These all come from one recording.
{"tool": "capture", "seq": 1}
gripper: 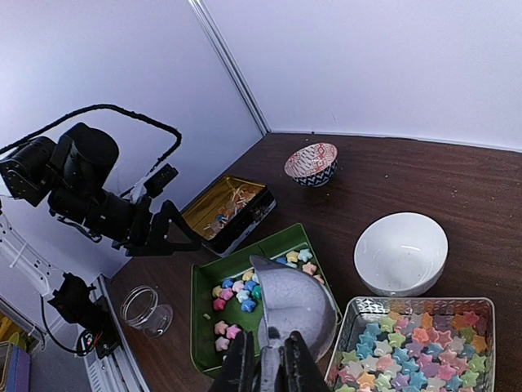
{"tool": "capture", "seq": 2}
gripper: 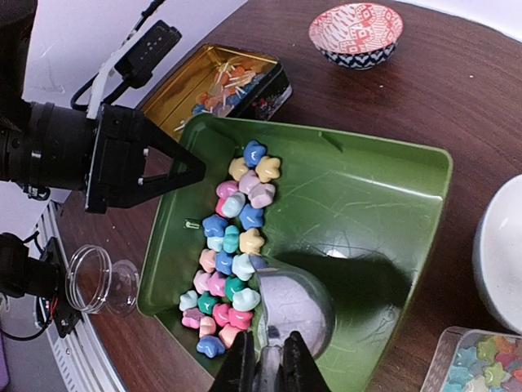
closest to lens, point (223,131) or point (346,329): point (346,329)
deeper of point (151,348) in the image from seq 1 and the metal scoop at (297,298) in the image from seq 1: point (151,348) in the image from seq 1
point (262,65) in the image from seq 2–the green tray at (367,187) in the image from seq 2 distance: 9.8 inches
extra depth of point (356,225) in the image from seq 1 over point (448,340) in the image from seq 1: 8.5 inches
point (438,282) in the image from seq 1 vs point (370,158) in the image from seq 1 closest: point (438,282) in the image from seq 1
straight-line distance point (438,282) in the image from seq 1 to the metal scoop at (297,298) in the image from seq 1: 11.4 inches
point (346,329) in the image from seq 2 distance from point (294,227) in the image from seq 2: 3.4 inches
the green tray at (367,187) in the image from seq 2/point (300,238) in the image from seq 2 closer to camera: the green tray at (367,187) in the image from seq 2
